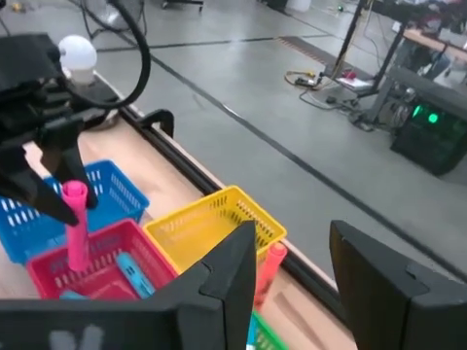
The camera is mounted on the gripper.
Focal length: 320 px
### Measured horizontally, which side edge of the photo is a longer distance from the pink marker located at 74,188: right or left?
right

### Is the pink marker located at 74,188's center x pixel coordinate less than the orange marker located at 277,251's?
yes

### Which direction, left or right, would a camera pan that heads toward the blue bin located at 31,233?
left

